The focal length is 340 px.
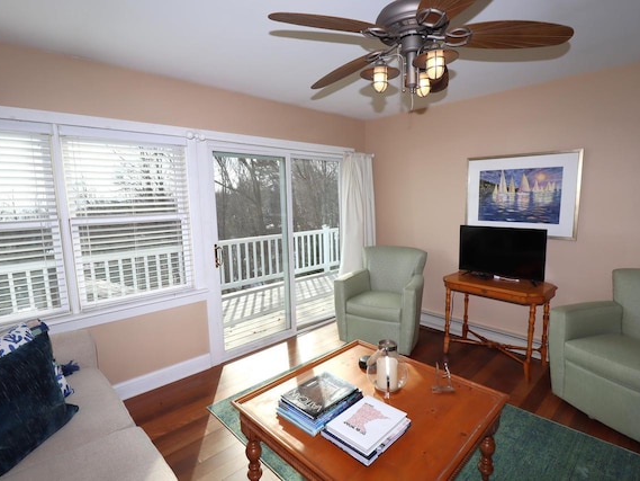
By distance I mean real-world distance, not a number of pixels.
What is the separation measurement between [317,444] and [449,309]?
2123 millimetres

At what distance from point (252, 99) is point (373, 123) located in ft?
5.41

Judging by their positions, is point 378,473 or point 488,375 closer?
point 378,473

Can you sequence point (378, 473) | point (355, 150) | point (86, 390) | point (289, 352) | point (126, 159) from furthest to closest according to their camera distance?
1. point (355, 150)
2. point (289, 352)
3. point (126, 159)
4. point (86, 390)
5. point (378, 473)

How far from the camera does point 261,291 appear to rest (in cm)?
459

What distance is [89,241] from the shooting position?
2394mm

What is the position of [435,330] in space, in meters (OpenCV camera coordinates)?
(1.26, 0.98, 3.72)

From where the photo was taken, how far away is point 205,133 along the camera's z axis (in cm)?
282

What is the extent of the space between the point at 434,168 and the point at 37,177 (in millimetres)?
3343

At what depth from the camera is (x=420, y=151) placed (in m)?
3.73

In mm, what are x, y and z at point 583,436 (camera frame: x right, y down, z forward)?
(1569, 1166, 2021)

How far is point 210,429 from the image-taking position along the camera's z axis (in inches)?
86.4

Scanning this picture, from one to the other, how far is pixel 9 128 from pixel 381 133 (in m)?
3.34

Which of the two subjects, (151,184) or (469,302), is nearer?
(151,184)

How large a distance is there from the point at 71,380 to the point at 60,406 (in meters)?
0.37

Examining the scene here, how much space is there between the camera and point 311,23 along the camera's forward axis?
120 centimetres

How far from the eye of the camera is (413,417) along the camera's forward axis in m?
1.53

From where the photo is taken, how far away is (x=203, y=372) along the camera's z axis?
2943 millimetres

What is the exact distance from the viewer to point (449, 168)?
351 cm

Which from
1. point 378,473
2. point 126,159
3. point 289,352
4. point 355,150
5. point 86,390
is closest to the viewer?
point 378,473

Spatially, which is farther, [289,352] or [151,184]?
[289,352]

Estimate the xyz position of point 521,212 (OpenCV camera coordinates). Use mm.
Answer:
(1818, -254, 3070)

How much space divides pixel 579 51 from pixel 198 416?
11.5ft
